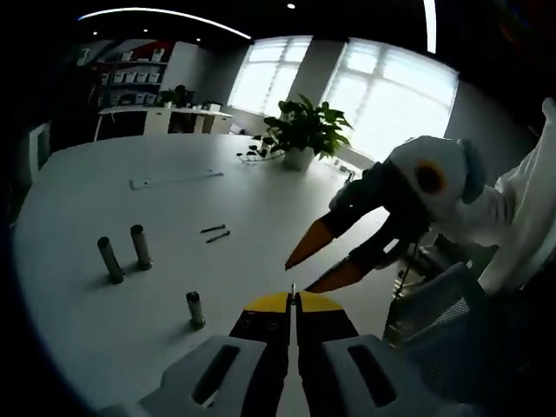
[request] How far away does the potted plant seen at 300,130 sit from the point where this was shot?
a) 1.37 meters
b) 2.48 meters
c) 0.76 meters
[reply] c
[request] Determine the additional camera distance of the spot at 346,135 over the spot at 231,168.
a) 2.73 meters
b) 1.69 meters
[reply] b
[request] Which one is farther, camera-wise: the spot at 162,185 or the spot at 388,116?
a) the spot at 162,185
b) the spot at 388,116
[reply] b
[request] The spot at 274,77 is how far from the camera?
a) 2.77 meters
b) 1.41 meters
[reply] a
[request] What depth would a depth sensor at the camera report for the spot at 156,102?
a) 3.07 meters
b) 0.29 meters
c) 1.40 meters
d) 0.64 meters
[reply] a
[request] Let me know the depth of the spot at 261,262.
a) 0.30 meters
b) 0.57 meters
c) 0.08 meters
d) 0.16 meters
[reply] a
